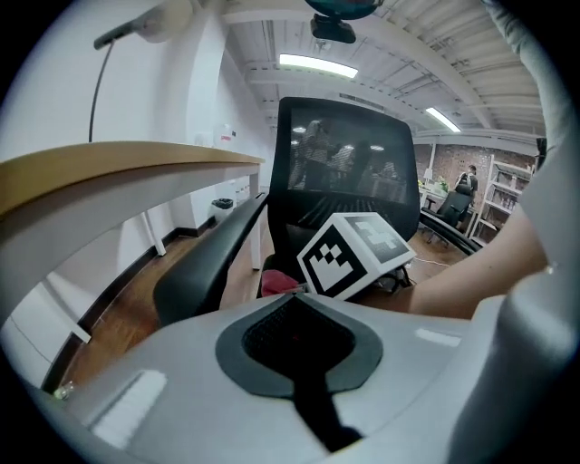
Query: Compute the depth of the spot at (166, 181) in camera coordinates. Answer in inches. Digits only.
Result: 5.7
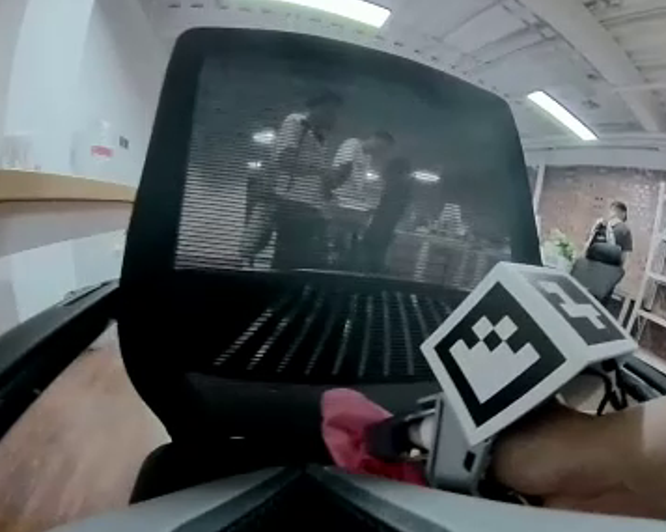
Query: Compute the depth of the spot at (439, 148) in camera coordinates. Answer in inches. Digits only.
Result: 13.9
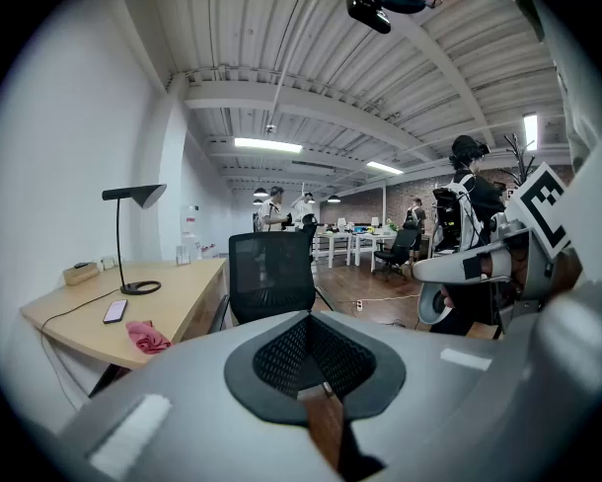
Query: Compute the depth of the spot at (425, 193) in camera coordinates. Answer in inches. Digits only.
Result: 134.3
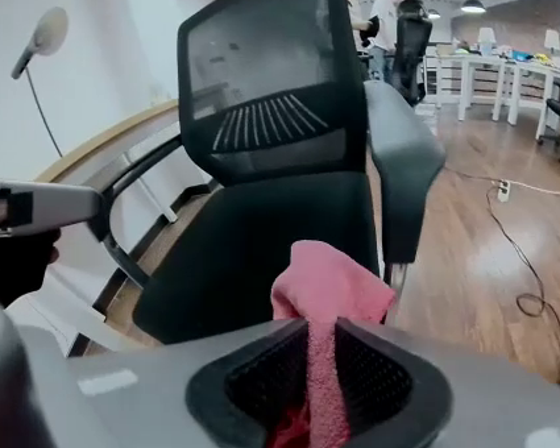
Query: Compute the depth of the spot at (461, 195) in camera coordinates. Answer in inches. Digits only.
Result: 31.7
